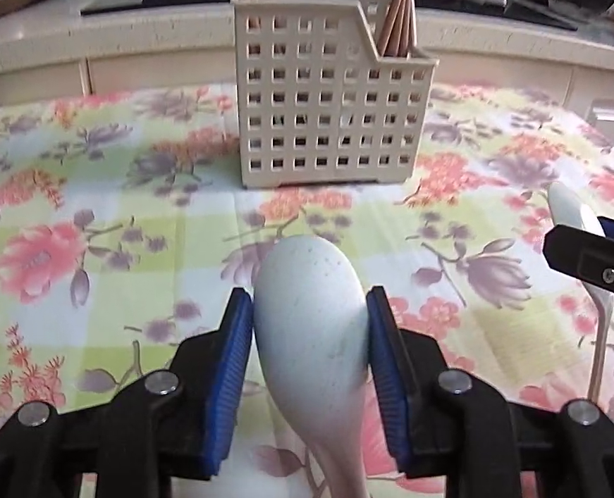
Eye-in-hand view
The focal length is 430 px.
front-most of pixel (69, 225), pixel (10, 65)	pixel (69, 225)
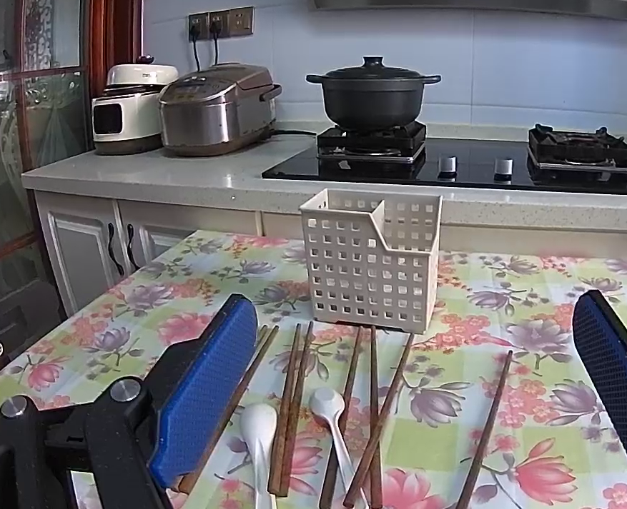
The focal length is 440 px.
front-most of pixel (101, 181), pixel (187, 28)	pixel (101, 181)
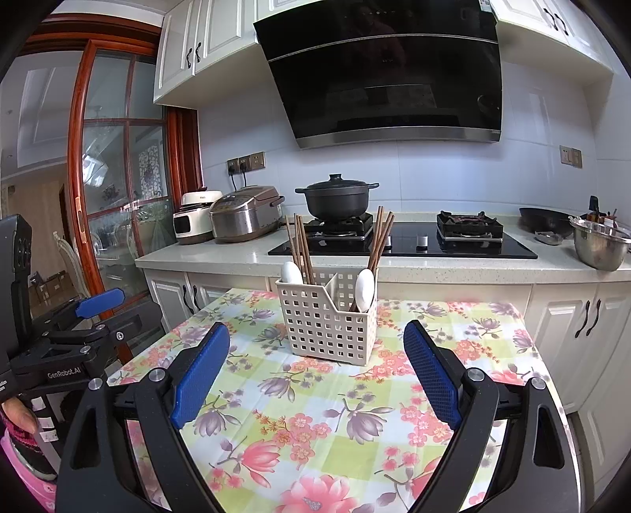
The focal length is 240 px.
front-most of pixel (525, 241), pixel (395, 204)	pixel (525, 241)
